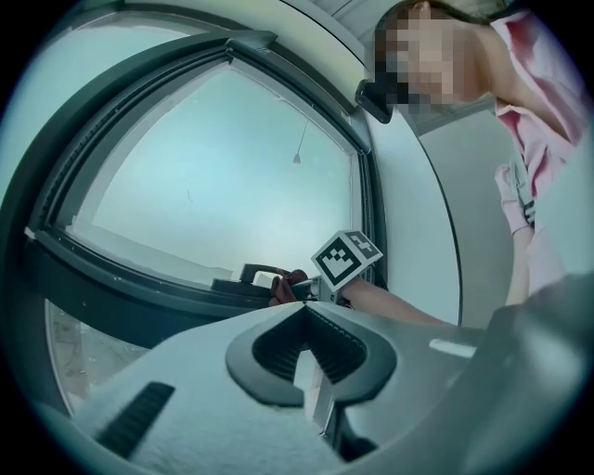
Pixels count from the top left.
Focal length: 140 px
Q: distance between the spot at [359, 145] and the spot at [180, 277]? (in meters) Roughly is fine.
0.86 meters
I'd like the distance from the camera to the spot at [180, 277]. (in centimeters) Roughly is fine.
20 centimeters
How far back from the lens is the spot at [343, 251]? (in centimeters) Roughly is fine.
19 centimeters
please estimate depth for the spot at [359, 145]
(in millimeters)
621 millimeters
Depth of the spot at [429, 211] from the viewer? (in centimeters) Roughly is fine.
41 centimeters
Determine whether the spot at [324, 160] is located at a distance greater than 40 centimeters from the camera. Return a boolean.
true
